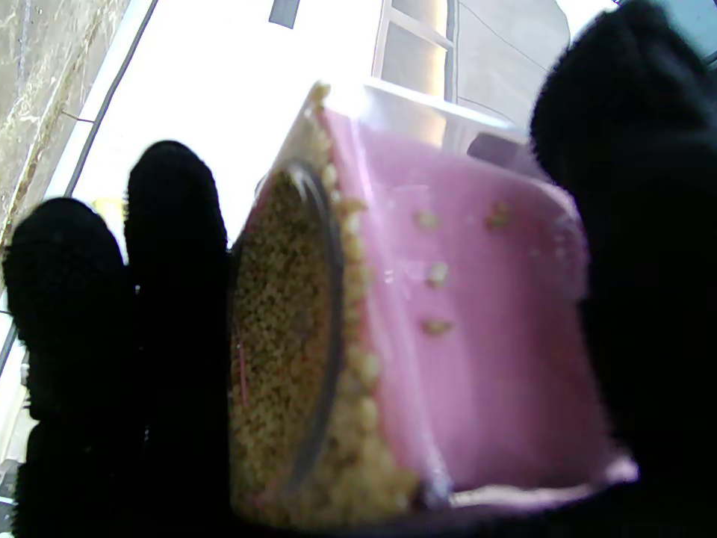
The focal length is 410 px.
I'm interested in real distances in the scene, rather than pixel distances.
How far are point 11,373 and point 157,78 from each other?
1.267 feet

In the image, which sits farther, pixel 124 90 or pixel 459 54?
pixel 459 54

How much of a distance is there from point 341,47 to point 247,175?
0.873 ft

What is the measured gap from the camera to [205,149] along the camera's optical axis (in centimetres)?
49.4

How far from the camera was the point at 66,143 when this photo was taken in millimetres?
444

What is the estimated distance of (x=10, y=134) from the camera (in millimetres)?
310

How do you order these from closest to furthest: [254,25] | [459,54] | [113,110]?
[113,110], [254,25], [459,54]

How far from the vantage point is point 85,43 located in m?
0.418

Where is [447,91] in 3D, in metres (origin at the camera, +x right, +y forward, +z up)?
(0.139, 0.671, 0.284)

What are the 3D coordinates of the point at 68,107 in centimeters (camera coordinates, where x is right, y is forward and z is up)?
(-32.5, 42.0, 18.2)

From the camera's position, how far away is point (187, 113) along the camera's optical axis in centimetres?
50.0

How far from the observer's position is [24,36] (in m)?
0.291

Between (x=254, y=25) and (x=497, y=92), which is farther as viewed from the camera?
(x=497, y=92)

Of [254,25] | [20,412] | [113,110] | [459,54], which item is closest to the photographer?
[20,412]

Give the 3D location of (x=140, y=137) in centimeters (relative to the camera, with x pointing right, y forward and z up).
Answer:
(-26.9, 47.5, 16.3)

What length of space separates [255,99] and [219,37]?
107mm

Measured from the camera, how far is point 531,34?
0.806 m

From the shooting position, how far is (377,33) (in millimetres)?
641

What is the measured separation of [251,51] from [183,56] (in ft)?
0.303

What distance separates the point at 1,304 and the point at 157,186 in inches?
17.28

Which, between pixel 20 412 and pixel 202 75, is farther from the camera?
pixel 202 75

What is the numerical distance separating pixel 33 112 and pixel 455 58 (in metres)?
0.614

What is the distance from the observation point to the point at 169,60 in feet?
1.682
